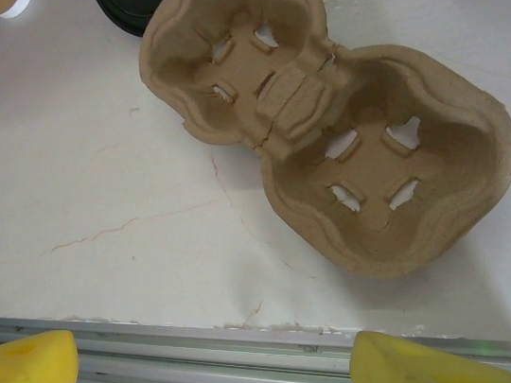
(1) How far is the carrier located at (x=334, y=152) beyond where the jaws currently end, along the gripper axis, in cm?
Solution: 15.9
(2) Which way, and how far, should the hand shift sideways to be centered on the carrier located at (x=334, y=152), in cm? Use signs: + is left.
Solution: -7.6
